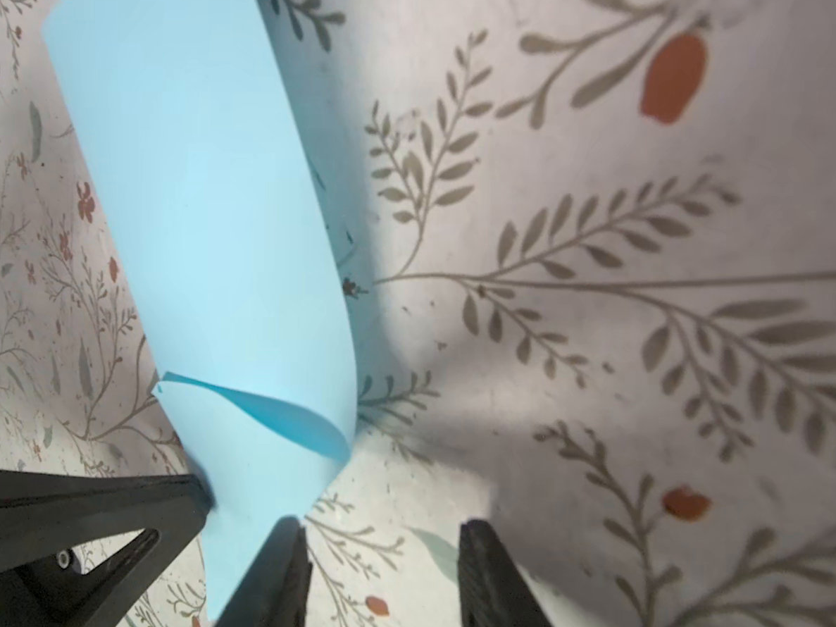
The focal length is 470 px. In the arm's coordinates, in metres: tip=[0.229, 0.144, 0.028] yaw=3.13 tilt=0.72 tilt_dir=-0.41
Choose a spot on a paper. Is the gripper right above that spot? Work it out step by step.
Paper: pixel (156, 34)
Where the gripper would land: (429, 500)
Error right in the picture ≈ -0.073 m
Error up in the picture ≈ 0.101 m
Picture right, in the arm's axes = (cos(yaw), sin(yaw)) = (cos(3.13), sin(3.13)) = (-1.000, 0.012)
Picture up, in the arm's axes = (-sin(yaw), cos(yaw)) = (-0.012, -1.000)
Move = error right × picture right + error up × picture up = -0.073 × (-1.000, 0.012) + 0.101 × (-0.012, -1.000) = (0.072, -0.102) m
Goal = tip + move = (0.229, 0.144) + (0.072, -0.102) = (0.301, 0.042) m
Length of the move = √(0.072² + (-0.102)²) = 0.125 m
Lined up (within 0.02 m)? 0.125 ≥ 0.02, so no
